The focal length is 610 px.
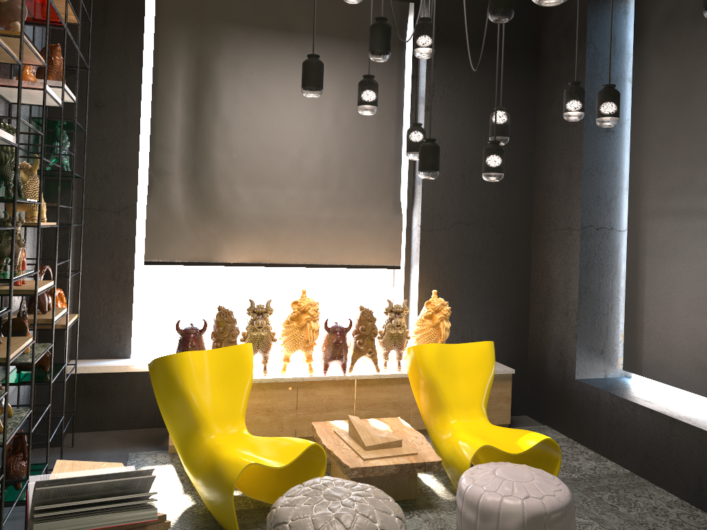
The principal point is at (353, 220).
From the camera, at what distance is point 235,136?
5.03m

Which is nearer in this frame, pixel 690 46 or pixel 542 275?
pixel 690 46

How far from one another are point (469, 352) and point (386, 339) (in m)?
0.76

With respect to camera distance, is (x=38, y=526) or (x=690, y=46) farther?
(x=690, y=46)

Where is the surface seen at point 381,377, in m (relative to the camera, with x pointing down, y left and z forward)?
(1.22, -0.22, 4.72)

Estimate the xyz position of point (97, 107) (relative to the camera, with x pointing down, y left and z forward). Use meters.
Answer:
(-0.88, 1.99, 4.74)

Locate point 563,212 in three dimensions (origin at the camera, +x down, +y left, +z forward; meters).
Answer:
(-0.07, -1.77, 5.17)

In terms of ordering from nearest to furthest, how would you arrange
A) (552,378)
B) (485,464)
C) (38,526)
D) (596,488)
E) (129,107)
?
1. (38,526)
2. (485,464)
3. (596,488)
4. (129,107)
5. (552,378)

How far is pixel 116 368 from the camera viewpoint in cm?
461

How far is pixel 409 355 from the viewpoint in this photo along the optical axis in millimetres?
4226

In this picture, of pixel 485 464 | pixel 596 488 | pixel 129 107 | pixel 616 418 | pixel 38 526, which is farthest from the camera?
pixel 129 107

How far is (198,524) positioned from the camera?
131 inches

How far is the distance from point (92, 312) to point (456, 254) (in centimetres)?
303

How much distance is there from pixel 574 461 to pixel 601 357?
36.7 inches

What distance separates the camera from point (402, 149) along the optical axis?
563 centimetres

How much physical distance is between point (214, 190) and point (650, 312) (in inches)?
141

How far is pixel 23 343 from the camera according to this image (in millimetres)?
2799

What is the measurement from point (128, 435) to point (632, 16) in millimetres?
5278

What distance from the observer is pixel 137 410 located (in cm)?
483

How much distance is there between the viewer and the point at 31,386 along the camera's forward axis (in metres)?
2.96

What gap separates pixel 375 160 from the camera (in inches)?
213

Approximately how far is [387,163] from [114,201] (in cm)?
230
